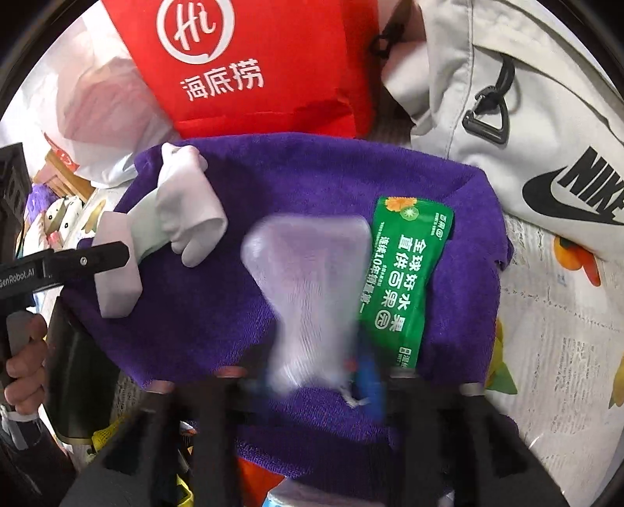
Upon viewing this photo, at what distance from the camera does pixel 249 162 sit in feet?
0.626

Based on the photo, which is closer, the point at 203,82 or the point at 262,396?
the point at 262,396

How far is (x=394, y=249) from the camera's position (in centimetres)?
13.6

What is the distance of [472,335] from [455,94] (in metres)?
0.153

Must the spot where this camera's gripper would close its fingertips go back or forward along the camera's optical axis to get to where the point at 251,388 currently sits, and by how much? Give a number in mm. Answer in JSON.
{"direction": "back", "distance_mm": 54}

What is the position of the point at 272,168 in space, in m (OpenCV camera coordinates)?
(-0.038, -0.082, 0.190)

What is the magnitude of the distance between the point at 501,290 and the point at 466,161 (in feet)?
0.311

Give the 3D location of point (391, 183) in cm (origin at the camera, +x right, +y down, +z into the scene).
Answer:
(5.4, -5.9, 16.1)

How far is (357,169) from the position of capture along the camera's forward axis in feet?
0.550

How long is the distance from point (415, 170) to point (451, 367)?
5.04 inches

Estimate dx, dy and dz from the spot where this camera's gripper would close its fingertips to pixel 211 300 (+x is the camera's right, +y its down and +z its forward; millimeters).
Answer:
(-76, -11, 27)

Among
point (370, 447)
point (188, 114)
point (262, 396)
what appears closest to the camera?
point (262, 396)

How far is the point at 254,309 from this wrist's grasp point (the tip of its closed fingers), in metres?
0.045

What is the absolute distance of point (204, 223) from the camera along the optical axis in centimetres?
14.8

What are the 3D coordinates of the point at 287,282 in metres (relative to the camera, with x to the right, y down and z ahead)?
(-0.015, 0.009, 0.122)

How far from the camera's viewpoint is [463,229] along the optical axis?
0.127 meters

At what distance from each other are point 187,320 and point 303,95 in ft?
0.611

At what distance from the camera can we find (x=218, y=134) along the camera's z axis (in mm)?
207

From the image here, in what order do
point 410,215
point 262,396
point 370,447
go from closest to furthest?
1. point 262,396
2. point 370,447
3. point 410,215

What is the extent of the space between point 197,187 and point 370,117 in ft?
0.509

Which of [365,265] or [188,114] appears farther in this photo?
[188,114]

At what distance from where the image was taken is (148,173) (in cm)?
20.5

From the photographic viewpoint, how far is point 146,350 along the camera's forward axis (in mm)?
136

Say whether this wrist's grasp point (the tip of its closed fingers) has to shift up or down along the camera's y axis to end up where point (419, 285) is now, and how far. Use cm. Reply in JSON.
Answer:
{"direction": "up", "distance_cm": 2.6}

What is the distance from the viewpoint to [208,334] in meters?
0.146

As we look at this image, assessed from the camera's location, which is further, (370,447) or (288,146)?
(288,146)

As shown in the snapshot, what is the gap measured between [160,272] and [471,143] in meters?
0.257
